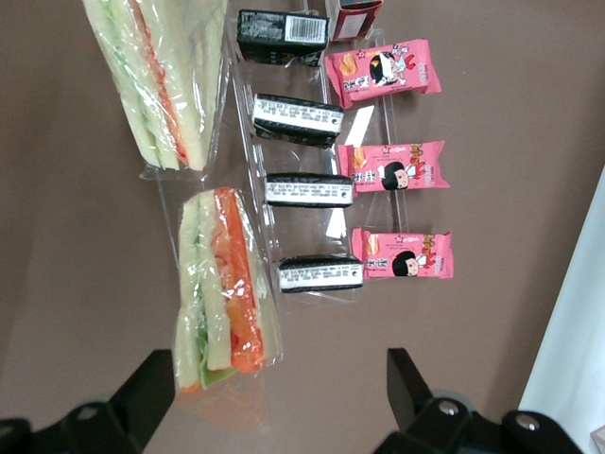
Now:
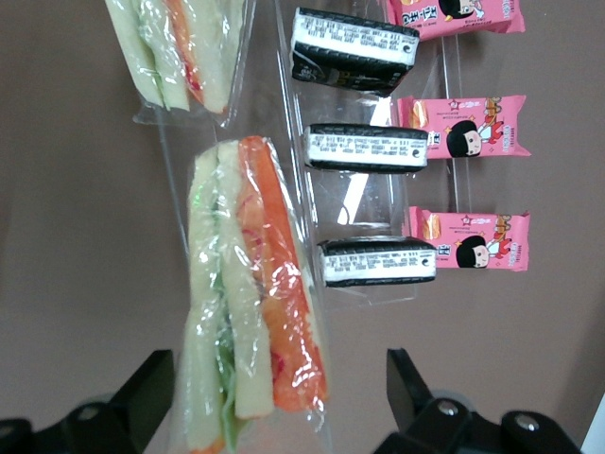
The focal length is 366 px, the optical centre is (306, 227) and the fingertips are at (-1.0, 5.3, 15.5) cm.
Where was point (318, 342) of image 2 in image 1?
[260, 326]
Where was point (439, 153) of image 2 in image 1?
[375, 187]
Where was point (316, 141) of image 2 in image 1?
[271, 187]
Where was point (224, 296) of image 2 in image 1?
[202, 299]
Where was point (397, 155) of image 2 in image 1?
[330, 196]
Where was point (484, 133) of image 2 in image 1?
[410, 171]
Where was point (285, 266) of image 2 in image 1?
[242, 279]
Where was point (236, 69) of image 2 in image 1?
[212, 141]
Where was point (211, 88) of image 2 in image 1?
[193, 156]
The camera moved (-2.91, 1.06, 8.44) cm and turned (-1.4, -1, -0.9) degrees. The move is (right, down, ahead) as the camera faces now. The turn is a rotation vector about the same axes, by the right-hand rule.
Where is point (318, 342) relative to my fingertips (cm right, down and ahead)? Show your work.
In image 1: (260, 326)
Lens distortion: small
Without the rotation = (260, 326) rotated by (1.4, 1, 0.9) degrees = (265, 316)
Disparity in x = 265 - 318 = -53 px
Pixels from centre = 265 - 306 = -41 px
Depth = (focal length × move right - pixels from centre × move ahead) / disparity = (366 × (-2.91) - (-41) × 8.44) / (-53) = (-1065.06 - (-346.04)) / (-53) = -719.02 / (-53) = 13.6 cm
Right of the camera = (x - centre x) × depth / focal length = (318 - 306) × 13.6 / 366 = 0.4 cm
Down from the camera = (y - centre y) × depth / focal length = (342 - 227) × 13.6 / 366 = 4.3 cm
From the fingertips = (right, down, depth) - fingertips = (0.4, 4.3, 13.6) - (-1.0, 5.3, 15.5) = (1.4, -1.0, -1.9) cm
Would the fingertips close on that exact spot? maybe
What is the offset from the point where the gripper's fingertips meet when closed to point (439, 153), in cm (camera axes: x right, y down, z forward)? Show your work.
In image 1: (375, 187)
Lens distortion: small
Without the rotation = (375, 187) rotated by (1.4, 1, 0.9) degrees = (383, 179)
Disparity in x = 383 - 439 = -56 px
Pixels from centre = 383 - 306 = 77 px
Depth = (focal length × move right - pixels from centre × move ahead) / disparity = (366 × (-2.91) - 77 × 8.44) / (-56) = (-1065.06 - 649.88) / (-56) = -1714.94 / (-56) = 30.6 cm
Right of the camera = (x - centre x) × depth / focal length = (439 - 306) × 30.6 / 366 = 11.1 cm
Down from the camera = (y - centre y) × depth / focal length = (153 - 227) × 30.6 / 366 = -6.2 cm
From the fingertips = (right, down, depth) - fingertips = (11.1, -6.2, 30.6) - (-1.0, 5.3, 15.5) = (12.1, -11.5, 15.1) cm
Would the fingertips close on that exact spot? no
